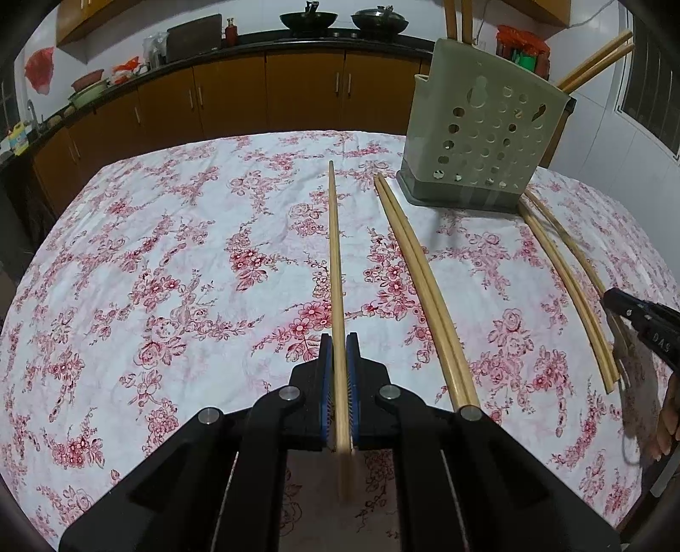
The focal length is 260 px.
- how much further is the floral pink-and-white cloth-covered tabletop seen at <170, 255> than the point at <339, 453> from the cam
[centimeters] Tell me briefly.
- Just about 6.9 cm.
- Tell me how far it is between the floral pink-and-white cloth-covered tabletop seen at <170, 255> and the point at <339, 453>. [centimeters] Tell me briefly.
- Around 17.0 cm.
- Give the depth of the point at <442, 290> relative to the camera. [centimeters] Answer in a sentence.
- Its depth is about 15.8 cm.
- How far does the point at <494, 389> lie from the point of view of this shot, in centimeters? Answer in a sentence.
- The camera is 11.7 cm from the point at <494, 389>.
